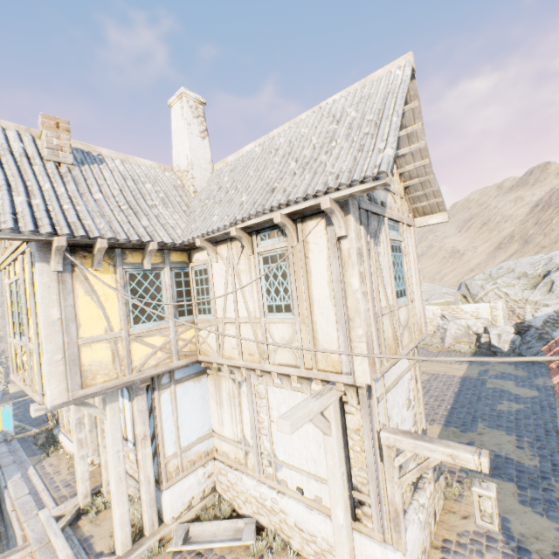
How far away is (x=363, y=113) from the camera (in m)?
5.35

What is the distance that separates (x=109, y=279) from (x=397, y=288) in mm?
6093

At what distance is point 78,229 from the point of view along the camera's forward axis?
17.0ft

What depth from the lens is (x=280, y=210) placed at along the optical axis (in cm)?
494

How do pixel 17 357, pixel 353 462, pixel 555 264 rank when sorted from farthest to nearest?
1. pixel 555 264
2. pixel 17 357
3. pixel 353 462

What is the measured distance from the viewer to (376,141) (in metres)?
4.34

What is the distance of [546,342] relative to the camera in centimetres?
1563

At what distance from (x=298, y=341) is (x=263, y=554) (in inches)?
192

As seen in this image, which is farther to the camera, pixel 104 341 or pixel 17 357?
pixel 17 357

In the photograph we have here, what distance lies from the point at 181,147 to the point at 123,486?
9419 mm

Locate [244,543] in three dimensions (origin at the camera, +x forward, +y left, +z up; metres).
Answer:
(6.10, 0.77, -5.77)

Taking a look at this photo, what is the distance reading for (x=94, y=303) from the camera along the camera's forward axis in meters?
5.62

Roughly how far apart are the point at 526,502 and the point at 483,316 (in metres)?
15.3

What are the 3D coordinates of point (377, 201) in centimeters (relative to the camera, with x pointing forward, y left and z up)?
(584, -205, 163)

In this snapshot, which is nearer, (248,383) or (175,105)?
(248,383)

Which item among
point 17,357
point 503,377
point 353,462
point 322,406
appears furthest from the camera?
point 503,377

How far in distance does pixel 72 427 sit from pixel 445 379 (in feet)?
51.9

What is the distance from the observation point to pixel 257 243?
5.77m

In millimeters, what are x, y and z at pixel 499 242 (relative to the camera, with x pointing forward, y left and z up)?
(66125, -51970, 8782)

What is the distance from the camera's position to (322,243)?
4.78 m

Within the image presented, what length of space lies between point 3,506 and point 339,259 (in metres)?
16.0

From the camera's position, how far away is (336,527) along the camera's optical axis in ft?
16.4

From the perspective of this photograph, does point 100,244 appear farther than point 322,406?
Yes
